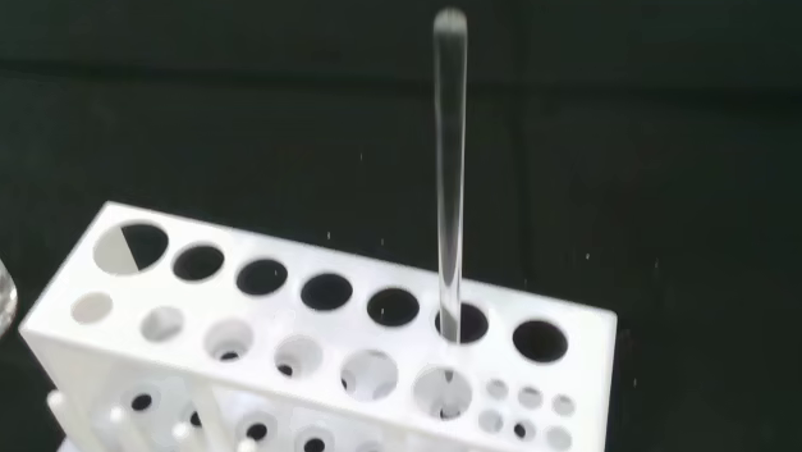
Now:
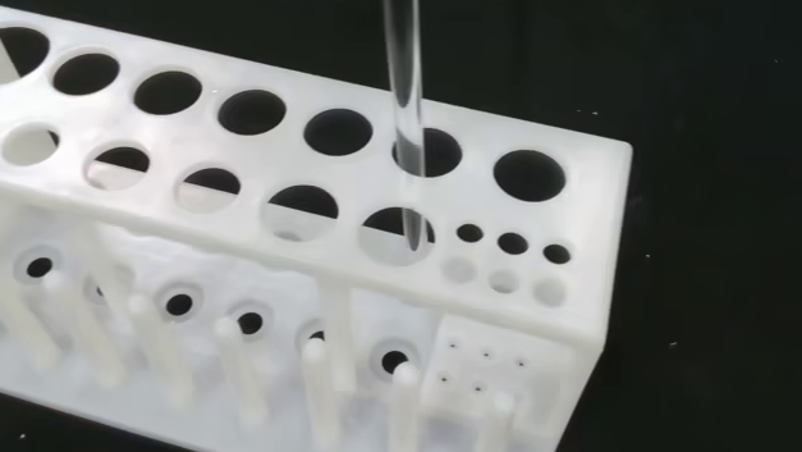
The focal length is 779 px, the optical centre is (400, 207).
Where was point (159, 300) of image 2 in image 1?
[240, 428]
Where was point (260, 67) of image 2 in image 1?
[329, 252]
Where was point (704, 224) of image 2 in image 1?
[681, 353]
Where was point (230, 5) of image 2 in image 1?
[283, 164]
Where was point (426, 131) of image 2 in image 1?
[462, 306]
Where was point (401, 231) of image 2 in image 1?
hidden
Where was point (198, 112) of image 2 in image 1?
[286, 292]
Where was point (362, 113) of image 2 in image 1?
[410, 290]
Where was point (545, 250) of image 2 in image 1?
[554, 403]
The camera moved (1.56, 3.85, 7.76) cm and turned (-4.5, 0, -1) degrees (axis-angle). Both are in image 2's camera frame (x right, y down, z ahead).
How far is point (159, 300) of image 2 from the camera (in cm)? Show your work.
Same point in image 1: (240, 428)
Lens distortion: small
With the camera's turn undone = (240, 428) rotated by (4.5, 0, 1) degrees = (240, 360)
Parallax in x = 240 - 159 = 81 px
Pixels from centre = 240 - 400 = -160 px
Depth = (focal length · move right - pixels from centre · move ahead) / parallax = (779 · 1.56 - (-160) · 7.76) / 81 = (1215.24 - (-1241.6)) / 81 = 2456.84 / 81 = 30.3 cm
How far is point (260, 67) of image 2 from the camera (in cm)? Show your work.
Same point in image 1: (329, 252)
Lens distortion: small
With the camera's turn undone = (329, 252) rotated by (4.5, 0, 1) degrees = (329, 190)
Parallax in y = 190 - 67 = 123 px
Pixels from centre = 190 - 207 = -17 px
Depth = (focal length · move down - pixels from centre · move ahead) / parallax = (779 · 3.85 - (-17) · 7.76) / 123 = (2999.15 - (-131.92)) / 123 = 3131.07 / 123 = 25.5 cm
